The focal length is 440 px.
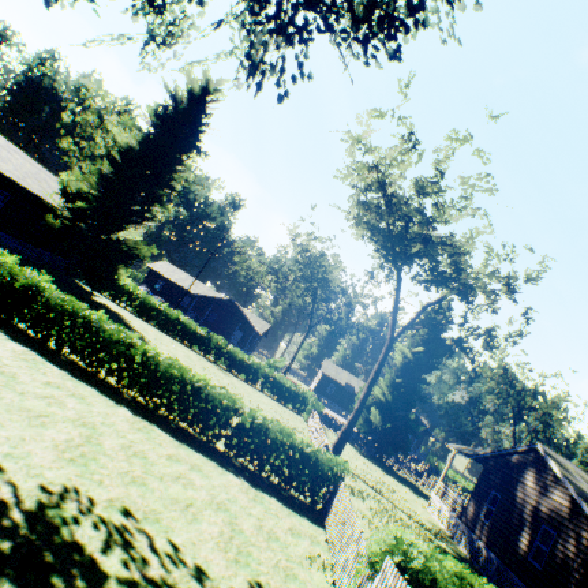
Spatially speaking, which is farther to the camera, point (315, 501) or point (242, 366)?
point (242, 366)

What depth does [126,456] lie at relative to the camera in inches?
448

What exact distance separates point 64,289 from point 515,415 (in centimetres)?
5447

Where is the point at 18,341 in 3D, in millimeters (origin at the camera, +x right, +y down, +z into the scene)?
(-8816, 1516, 15286)

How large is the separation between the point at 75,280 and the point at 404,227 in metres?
29.0

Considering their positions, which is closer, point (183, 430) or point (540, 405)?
point (183, 430)

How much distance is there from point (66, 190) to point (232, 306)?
120ft

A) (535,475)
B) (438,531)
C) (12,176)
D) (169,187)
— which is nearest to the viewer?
(535,475)

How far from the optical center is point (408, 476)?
134 feet

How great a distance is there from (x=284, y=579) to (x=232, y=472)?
515 centimetres

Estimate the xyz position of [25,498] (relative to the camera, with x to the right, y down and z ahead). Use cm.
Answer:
(-429, 330, 771)

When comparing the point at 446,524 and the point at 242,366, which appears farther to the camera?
the point at 242,366

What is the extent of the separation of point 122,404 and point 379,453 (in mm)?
29704

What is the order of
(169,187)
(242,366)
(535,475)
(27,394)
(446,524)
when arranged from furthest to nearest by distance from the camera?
1. (242,366)
2. (169,187)
3. (446,524)
4. (535,475)
5. (27,394)

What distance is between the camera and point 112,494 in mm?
9294

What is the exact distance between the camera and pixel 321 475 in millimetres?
15483

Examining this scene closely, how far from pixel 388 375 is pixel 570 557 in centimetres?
2353

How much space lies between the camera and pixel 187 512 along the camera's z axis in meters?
10.3

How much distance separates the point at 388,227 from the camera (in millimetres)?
31456

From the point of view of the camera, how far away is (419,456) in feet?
226

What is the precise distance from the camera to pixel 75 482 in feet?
29.5

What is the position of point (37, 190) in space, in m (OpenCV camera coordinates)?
(-17.16, -7.10, 31.47)

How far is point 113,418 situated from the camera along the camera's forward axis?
13407 millimetres
